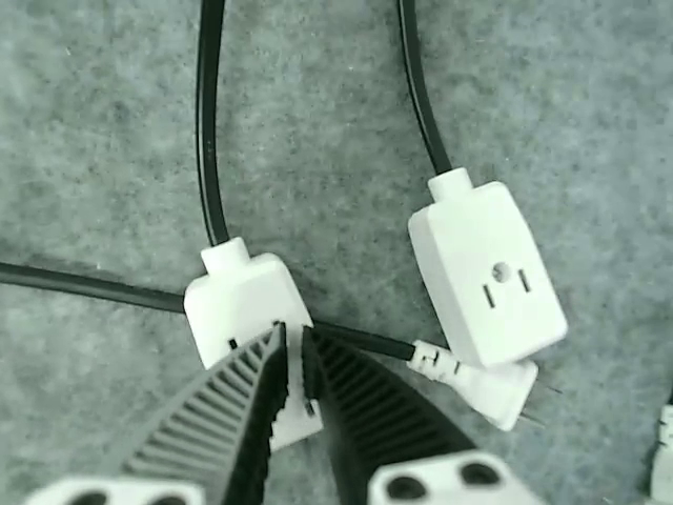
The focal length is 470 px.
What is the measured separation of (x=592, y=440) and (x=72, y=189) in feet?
0.624

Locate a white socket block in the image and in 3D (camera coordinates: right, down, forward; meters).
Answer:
(240, 300), at (-0.025, 0.013, 0.124)

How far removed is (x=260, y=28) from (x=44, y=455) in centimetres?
13.4

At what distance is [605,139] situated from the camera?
161mm

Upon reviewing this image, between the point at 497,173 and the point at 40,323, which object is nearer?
the point at 40,323

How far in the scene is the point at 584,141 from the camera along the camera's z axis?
159 mm

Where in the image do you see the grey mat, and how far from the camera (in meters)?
[96,138], 0.128 meters

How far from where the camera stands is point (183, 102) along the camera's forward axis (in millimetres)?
132

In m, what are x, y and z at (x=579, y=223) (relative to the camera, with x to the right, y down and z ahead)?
(0.083, -0.010, 0.162)

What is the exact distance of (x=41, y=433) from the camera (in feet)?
0.436

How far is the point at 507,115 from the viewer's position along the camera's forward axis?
15.2 centimetres

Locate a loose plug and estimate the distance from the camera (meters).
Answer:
(494,388), 0.149 meters

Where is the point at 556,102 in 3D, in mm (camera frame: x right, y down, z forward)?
(72, -49, 156)

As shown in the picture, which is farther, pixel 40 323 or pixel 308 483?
pixel 308 483

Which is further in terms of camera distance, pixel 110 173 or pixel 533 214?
pixel 533 214

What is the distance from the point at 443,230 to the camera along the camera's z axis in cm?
13.2

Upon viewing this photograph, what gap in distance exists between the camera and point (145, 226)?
0.133 metres

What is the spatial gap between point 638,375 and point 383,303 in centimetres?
10.3

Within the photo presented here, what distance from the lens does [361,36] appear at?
14.0 centimetres

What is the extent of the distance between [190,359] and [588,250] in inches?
5.32
